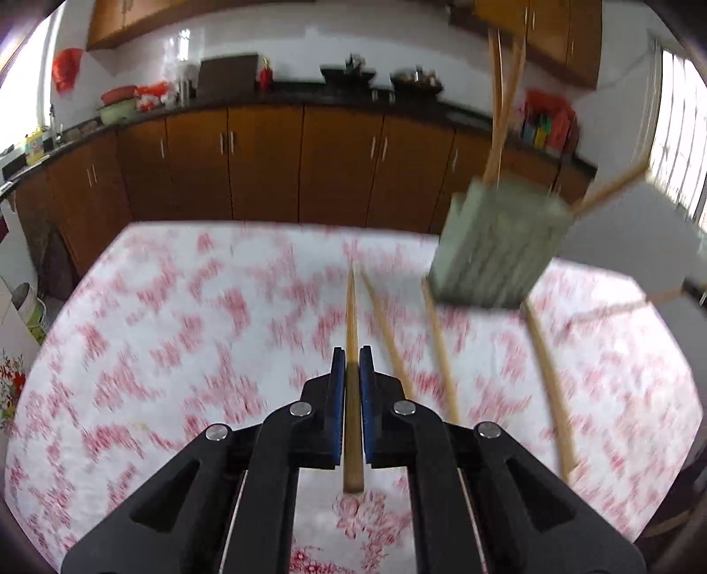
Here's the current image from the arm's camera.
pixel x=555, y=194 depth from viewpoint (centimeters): 133.1
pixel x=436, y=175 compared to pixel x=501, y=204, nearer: pixel x=501, y=204
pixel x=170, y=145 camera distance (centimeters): 104.3
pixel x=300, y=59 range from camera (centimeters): 123.3
